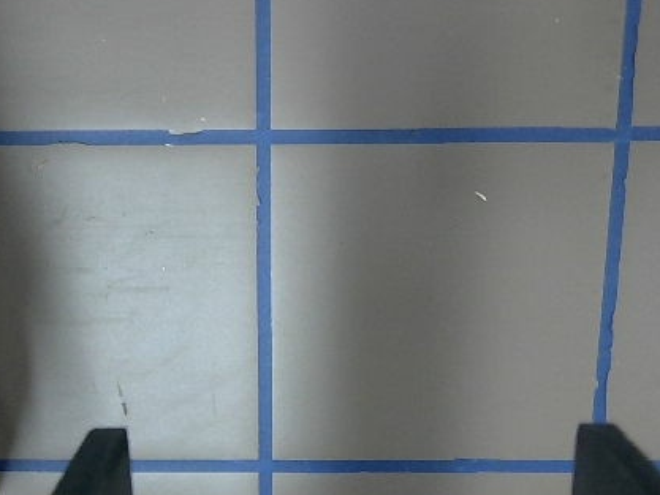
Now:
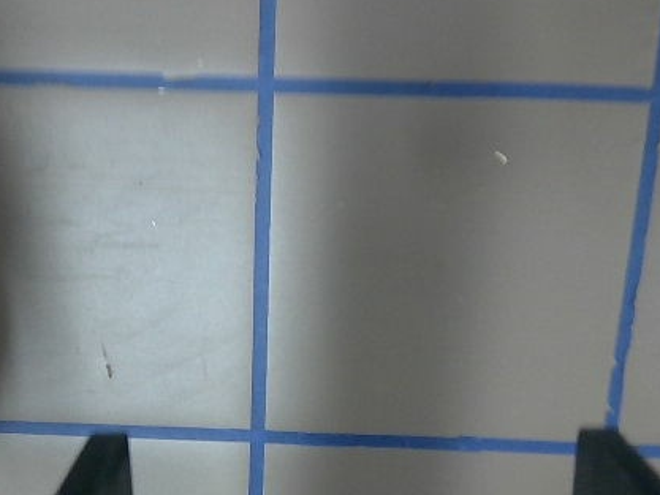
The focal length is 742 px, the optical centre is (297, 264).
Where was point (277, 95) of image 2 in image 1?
[274, 147]
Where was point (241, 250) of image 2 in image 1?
[245, 290]
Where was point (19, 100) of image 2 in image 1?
[38, 158]
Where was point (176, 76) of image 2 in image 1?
[181, 133]
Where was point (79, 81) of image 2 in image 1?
[93, 140]
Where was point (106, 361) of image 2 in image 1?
[122, 399]
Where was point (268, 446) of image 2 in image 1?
[275, 475]
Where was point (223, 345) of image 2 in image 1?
[231, 380]
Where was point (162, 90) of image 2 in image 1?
[168, 146]
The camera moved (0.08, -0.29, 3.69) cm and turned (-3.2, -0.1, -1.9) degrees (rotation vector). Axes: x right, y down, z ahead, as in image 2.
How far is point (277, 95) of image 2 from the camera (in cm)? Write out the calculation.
Same point in image 1: (274, 147)
Lens distortion: small
Without the rotation = (274, 147) rotated by (3.2, 0.1, 1.9) degrees = (280, 103)
Parallax in y = 103 − 95 = 8 px, too small to triangulate
Depth by eye ≈ 45.2 cm
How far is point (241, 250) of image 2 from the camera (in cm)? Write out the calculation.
Same point in image 1: (245, 290)
Lens distortion: small
Without the rotation = (245, 290) rotated by (3.2, 0.1, 1.9) degrees = (246, 247)
Parallax in x = 246 − 241 = 5 px, too small to triangulate
Depth by eye ≈ 47.7 cm
